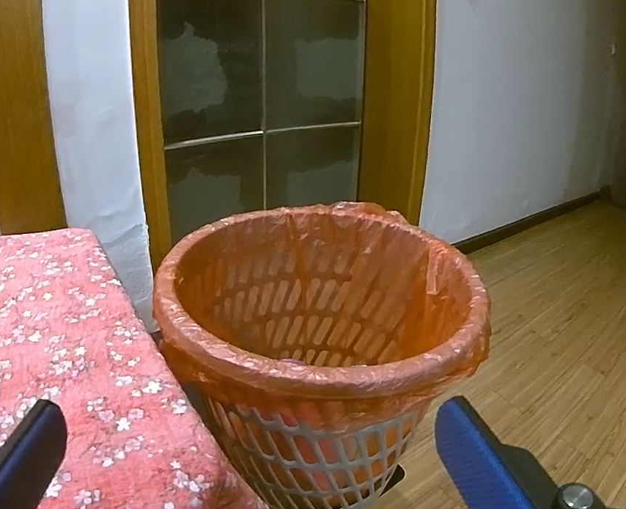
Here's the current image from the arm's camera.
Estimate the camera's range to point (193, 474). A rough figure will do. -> 8 inches
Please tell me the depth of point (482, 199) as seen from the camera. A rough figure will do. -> 80 inches
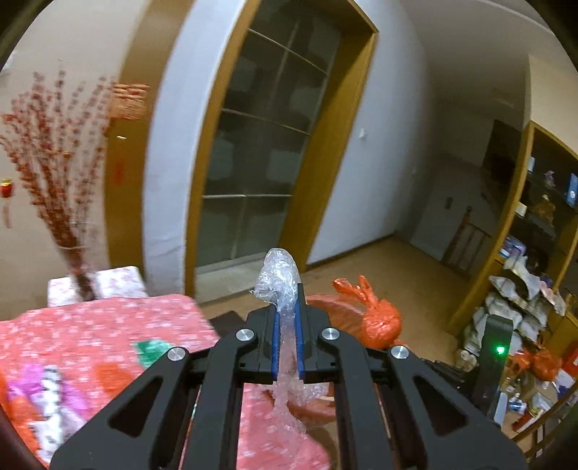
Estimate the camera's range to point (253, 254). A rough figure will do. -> 71 inches
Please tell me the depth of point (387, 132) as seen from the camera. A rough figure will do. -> 72 inches
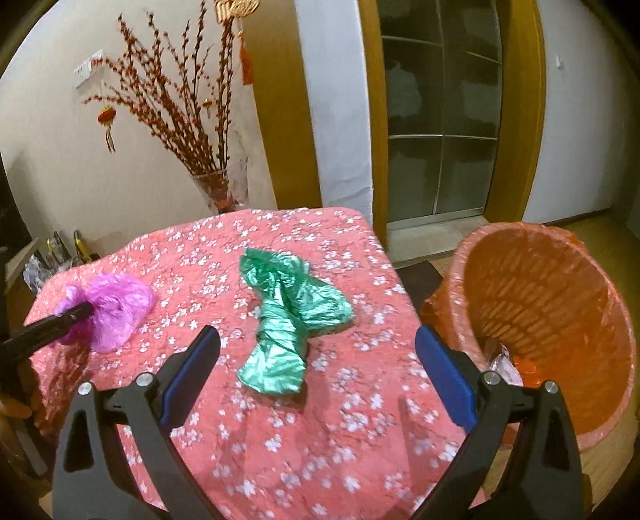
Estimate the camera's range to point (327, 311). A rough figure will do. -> 7 inches
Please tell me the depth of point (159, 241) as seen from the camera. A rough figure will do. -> 12 inches
